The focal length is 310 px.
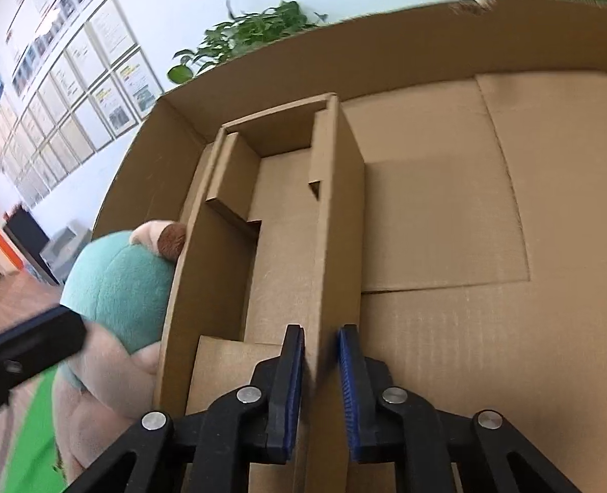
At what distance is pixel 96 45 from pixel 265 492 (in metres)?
1.693

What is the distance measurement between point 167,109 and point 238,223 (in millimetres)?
169

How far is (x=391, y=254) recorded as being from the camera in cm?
14.9

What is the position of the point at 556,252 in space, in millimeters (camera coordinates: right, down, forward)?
(123, 3, 117)

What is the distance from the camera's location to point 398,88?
8.11 inches

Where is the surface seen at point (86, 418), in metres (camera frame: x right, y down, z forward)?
(-0.093, 0.072, 0.094)

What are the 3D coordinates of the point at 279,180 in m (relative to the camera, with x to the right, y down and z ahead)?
(-0.013, -0.037, 0.172)

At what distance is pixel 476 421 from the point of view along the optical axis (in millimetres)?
59

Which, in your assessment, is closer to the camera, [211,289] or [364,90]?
[211,289]

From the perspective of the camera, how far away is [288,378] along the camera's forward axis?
81 millimetres

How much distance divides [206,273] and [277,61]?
16.0 centimetres

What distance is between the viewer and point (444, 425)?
0.206ft

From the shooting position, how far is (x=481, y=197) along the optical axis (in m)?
0.141

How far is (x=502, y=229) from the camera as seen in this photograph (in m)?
0.130

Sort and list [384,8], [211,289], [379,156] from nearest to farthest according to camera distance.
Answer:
[211,289] → [379,156] → [384,8]

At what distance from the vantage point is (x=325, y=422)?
95 millimetres

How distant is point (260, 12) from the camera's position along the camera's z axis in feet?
2.733

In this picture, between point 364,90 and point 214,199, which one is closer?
point 214,199

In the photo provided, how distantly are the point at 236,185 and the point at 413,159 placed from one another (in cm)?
10.2

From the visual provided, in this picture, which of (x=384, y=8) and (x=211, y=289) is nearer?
(x=211, y=289)

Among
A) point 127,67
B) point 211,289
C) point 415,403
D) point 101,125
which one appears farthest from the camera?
point 101,125

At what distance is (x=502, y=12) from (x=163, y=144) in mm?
282

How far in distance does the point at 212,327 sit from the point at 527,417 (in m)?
0.148
